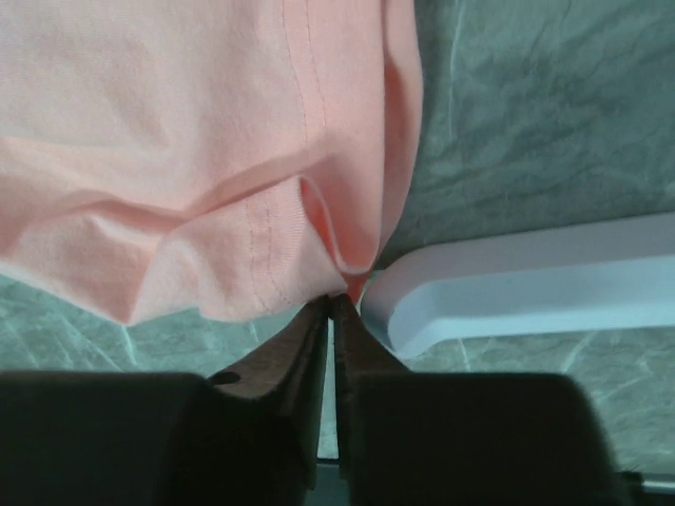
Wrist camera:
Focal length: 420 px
Estimate the camera's range to the point at <616, 327>.
About 12.9 cm.
Estimate the camera's range to the point at <404, 328>.
About 13.8 cm.
Estimate the camera's range to the point at <211, 372>.
About 23.3 cm.
Estimate the camera's range to the point at <216, 458>.
About 3.9 cm.
Estimate the camera's range to the point at <0, 167>.
About 15.3 cm.
Estimate the camera's range to the point at <234, 339>.
About 20.8 cm.
How far is the point at <242, 234> from me, looking through this camera?
About 13.7 cm.
